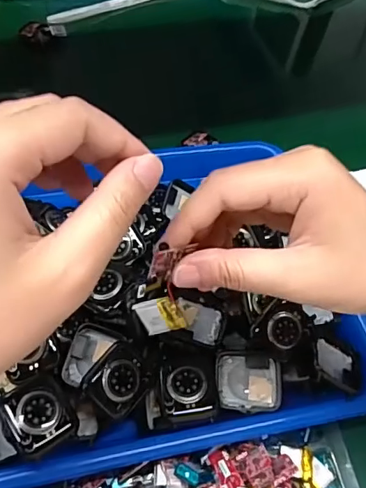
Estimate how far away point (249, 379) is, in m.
0.298
